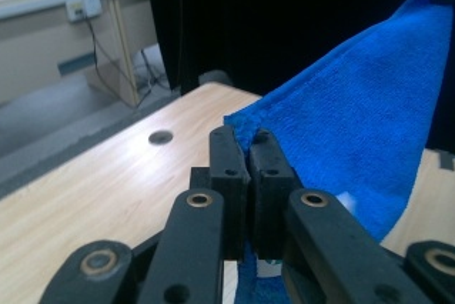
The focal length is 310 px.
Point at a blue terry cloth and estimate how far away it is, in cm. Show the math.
Position in the image: (345, 114)
Opposite edges: (329, 53), (414, 176)
Span in the image = sqrt((414 - 329)^2 + (176 - 53)^2) = 150 px
Actual span ≈ 9.6 cm
Distance from the camera = focal length * actual span / span in the image = 310 * 9.6 / 150 = 19.8 cm
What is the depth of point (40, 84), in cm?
151.1
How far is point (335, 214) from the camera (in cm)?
6.6
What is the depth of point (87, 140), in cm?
166.5
